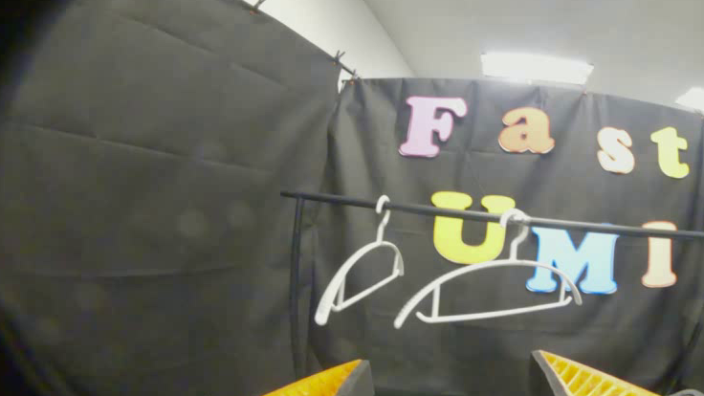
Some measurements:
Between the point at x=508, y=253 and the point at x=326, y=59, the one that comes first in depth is the point at x=508, y=253.
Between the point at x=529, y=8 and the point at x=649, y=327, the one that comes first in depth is the point at x=649, y=327.
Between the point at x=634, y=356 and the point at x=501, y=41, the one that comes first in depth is the point at x=634, y=356.
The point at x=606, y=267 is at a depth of 0.79 meters.
